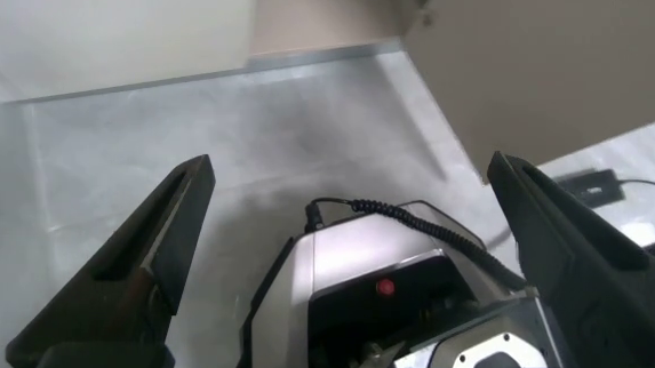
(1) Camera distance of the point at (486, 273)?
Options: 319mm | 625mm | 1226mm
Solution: 625mm
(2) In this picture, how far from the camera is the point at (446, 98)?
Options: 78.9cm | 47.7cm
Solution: 78.9cm
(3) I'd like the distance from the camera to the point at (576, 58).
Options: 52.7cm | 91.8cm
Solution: 52.7cm
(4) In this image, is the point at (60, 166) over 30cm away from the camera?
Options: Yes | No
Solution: Yes
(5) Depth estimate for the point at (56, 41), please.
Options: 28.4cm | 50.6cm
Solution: 50.6cm
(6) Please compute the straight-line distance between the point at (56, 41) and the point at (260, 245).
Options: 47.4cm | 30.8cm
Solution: 47.4cm
